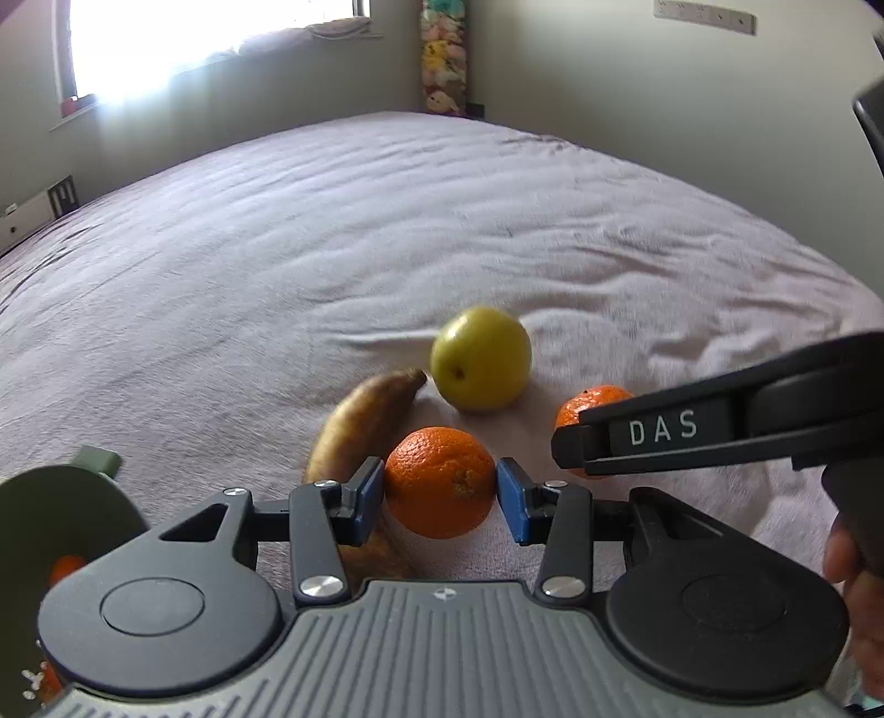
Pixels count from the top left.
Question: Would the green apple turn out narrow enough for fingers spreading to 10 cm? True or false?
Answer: true

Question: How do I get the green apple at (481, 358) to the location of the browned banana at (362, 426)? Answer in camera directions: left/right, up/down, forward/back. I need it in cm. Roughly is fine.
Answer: left: 6 cm / down: 4 cm / back: 1 cm

